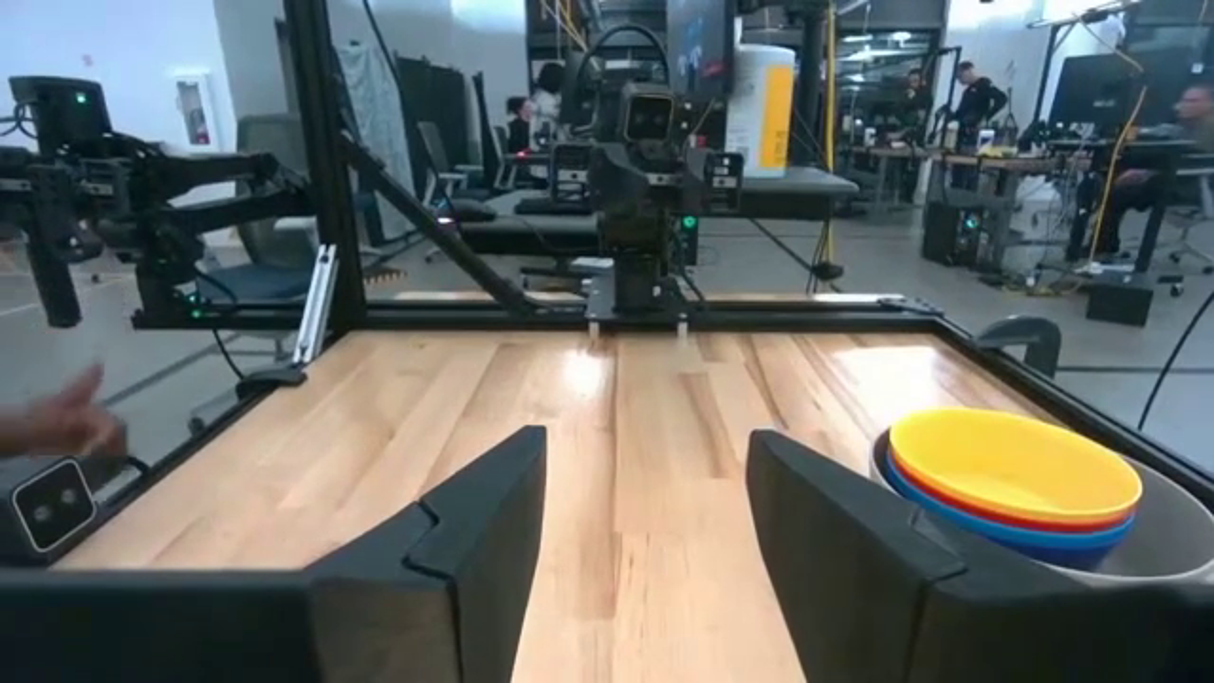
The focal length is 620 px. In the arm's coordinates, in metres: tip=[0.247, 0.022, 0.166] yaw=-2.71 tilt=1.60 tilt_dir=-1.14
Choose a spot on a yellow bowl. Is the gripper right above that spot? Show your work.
Yellow bowl: pixel (1017, 471)
Spot straight below the gripper: below the image
Error right in the image ~ 0.247 m
Error up in the image ~ 0.237 m
Image right, in the arm's axes = (cos(yaw), sin(yaw)) = (cos(-2.71), sin(-2.71)) = (-0.908, -0.418)
Image up, in the arm's axes = (-sin(yaw), cos(yaw)) = (0.418, -0.908)
Move = error right * image right + error up * image up = 0.247 * (-0.908, -0.418) + 0.237 * (0.418, -0.908) = (-0.125, -0.318) m
Target = tip + move = (0.247, 0.022) + (-0.125, -0.318) = (0.122, -0.296) m
Distance to move = sqrt((-0.125)**2 + (-0.318)**2) = 0.342 m
Lined up (within 0.02 m)? 0.342 >= 0.02, so no
